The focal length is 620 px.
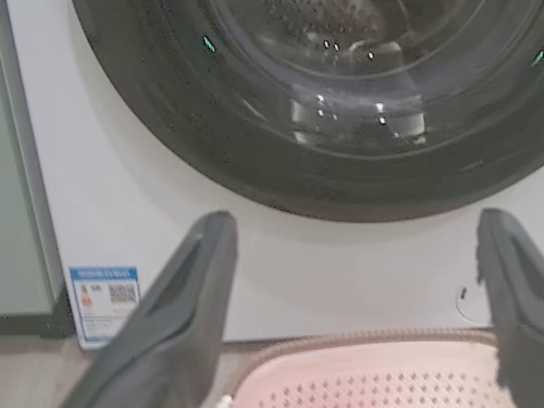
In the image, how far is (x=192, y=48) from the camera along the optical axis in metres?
0.53

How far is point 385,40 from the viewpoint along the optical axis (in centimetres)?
55.8

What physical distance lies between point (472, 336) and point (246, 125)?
0.956 ft

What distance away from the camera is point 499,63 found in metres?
0.53

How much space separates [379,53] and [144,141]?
0.23m

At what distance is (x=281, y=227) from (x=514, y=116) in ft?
0.86

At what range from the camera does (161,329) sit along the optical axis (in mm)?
86

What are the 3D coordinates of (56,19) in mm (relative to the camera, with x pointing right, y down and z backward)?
(-173, -151, -529)

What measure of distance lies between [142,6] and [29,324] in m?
0.43

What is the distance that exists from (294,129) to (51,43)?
8.39 inches

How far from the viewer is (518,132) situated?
21.45 inches

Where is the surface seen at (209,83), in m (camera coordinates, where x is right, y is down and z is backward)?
(-0.052, -0.104, -0.546)

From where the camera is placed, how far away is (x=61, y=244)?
0.67m

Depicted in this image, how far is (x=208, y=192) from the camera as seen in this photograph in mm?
630

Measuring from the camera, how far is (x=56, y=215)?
0.64m

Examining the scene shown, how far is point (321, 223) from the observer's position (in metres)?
0.66

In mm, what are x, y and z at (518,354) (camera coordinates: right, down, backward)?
(33, 21, -83)
